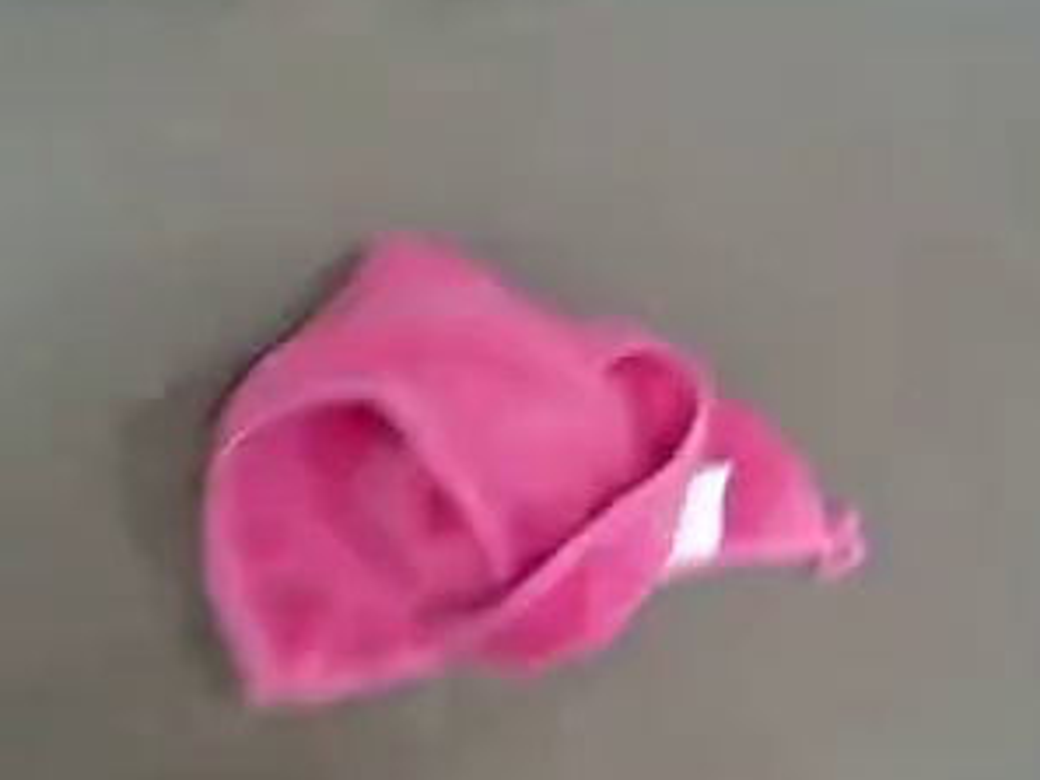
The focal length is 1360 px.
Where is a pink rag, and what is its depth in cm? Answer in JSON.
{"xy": [460, 477], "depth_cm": 33.0}
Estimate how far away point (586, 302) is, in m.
0.39
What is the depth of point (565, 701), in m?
0.42
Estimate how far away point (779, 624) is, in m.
0.45
